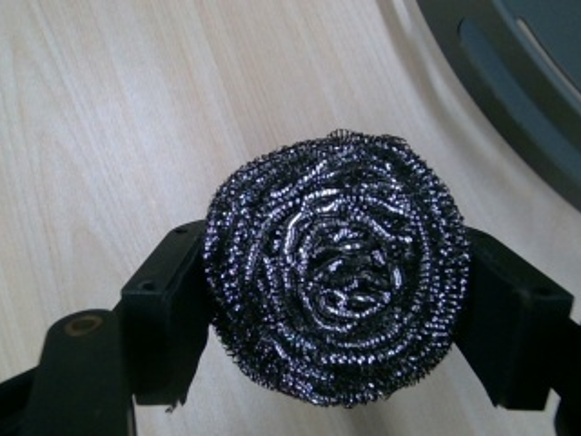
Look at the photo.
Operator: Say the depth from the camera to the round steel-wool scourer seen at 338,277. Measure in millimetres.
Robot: Looks like 62 millimetres.
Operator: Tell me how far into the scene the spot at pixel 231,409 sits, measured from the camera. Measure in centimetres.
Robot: That's 15.5 centimetres.
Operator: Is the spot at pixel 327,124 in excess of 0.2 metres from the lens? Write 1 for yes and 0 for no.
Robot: 0
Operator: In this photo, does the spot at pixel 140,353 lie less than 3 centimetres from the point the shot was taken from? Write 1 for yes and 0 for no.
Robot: 0
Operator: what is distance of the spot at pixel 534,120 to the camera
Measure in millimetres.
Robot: About 140 millimetres.
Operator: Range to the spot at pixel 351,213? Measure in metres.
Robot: About 0.063 metres from the camera.
